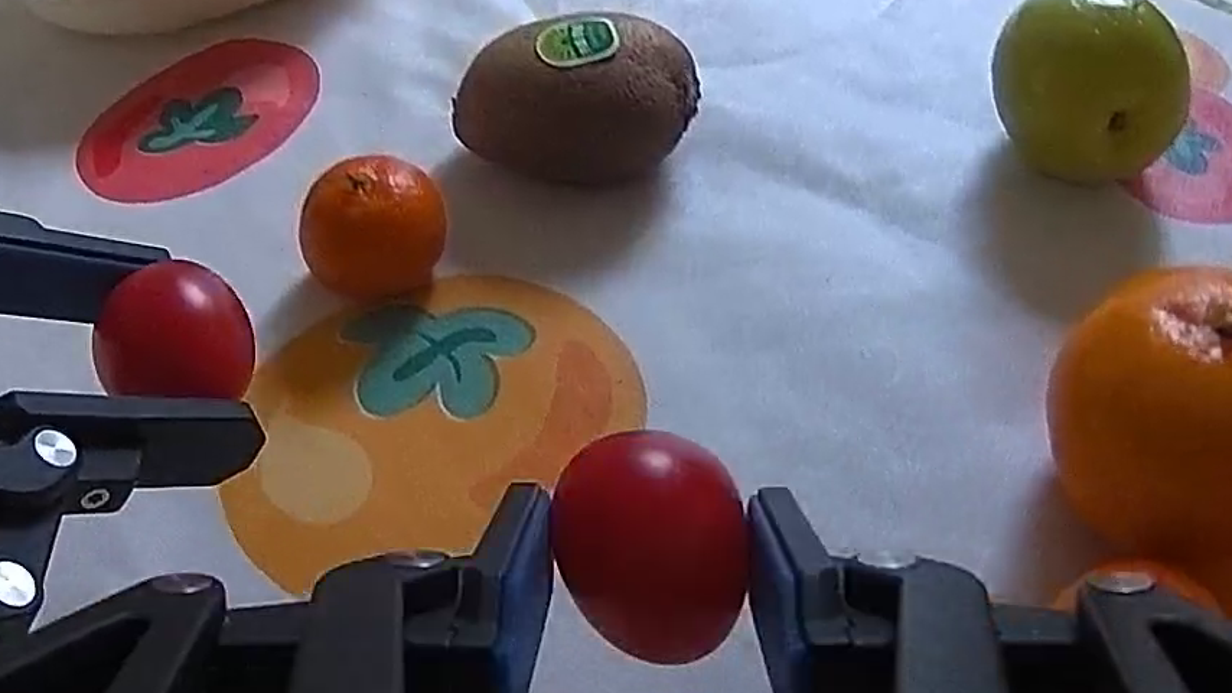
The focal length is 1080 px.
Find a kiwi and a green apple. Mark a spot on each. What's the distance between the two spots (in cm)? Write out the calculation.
Kiwi: pixel (582, 96), depth: about 26.5 cm
Green apple: pixel (1087, 57), depth: about 25.1 cm
Gap across the image: about 12.7 cm
Depth gap = 26.5 - 25.1 = 1.4 cm
Total distance = sqrt(gap across the image^2 + depth gap^2) = sqrt(12.7^2 + 1.4^2) = 12.8 cm
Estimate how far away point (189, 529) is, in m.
0.219
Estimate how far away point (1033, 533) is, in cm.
20.6
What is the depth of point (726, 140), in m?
0.297
